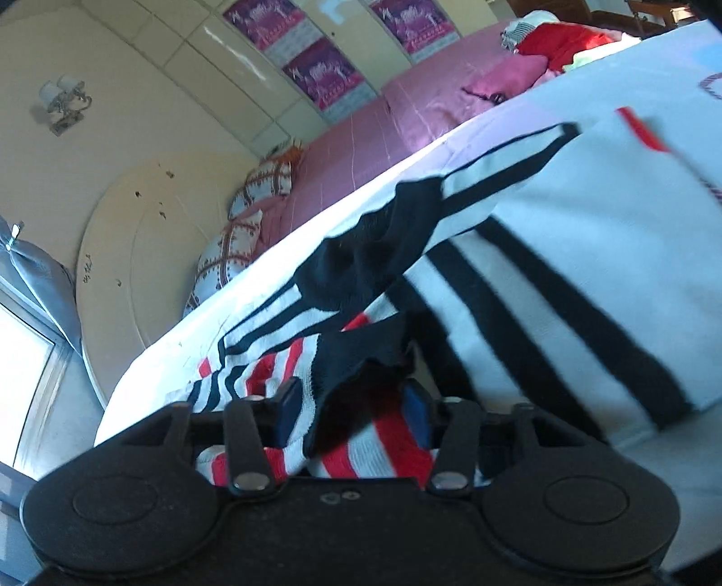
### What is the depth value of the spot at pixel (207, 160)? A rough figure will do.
about 1.8 metres

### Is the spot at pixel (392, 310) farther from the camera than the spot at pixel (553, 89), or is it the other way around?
the spot at pixel (553, 89)

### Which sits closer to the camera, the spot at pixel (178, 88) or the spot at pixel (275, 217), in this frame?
the spot at pixel (275, 217)

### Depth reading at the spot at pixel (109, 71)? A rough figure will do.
about 1.3 metres

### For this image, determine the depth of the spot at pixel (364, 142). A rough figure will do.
about 1.3 metres

